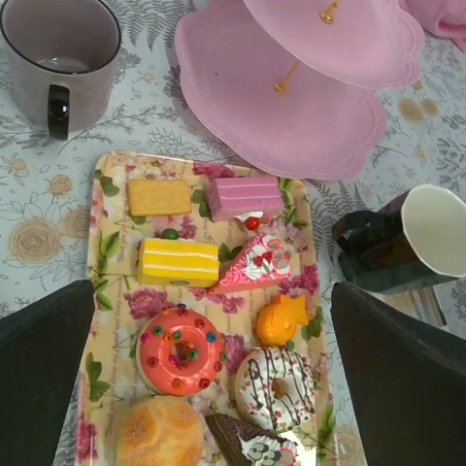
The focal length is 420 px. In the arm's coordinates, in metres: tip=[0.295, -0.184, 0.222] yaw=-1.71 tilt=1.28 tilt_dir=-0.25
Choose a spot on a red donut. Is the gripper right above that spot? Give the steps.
Red donut: at (182, 356)
Spot straight below the gripper: (128, 354)
Offset right in the image ≈ 0.038 m
Offset up in the image ≈ -0.003 m
Image right, in the arm's axes = (cos(yaw), sin(yaw)) = (cos(-1.71), sin(-1.71)) = (-0.139, -0.990)
Image up, in the arm's axes = (-sin(yaw), cos(yaw)) = (0.990, -0.139)
Move = offset right × image right + offset up × image up = 0.038 × (-0.139, -0.990) + (-0.003) × (0.990, -0.139) = (-0.008, -0.037) m
Goal = tip + move = (0.295, -0.184) + (-0.008, -0.037) = (0.287, -0.221) m
Length of the move = √((-0.008)² + (-0.037)²) = 0.038 m
Lined up (within 0.02 m)? 0.038 ≥ 0.02, so no
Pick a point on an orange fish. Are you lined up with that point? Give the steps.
Orange fish: at (282, 315)
Spot straight below the gripper: (128, 354)
Offset right in the image ≈ 0.128 m
Offset up in the image ≈ 0.037 m
Image right, in the arm's axes = (cos(yaw), sin(yaw)) = (cos(-1.71), sin(-1.71)) = (-0.139, -0.990)
Image up, in the arm's axes = (-sin(yaw), cos(yaw)) = (0.990, -0.139)
Move = offset right × image right + offset up × image up = 0.128 × (-0.139, -0.990) + 0.037 × (0.990, -0.139) = (0.019, -0.132) m
Goal = tip + move = (0.295, -0.184) + (0.019, -0.132) = (0.314, -0.316) m
Length of the move = √(0.019² + (-0.132)²) = 0.133 m
Lined up (within 0.02 m)? 0.133 ≥ 0.02, so no
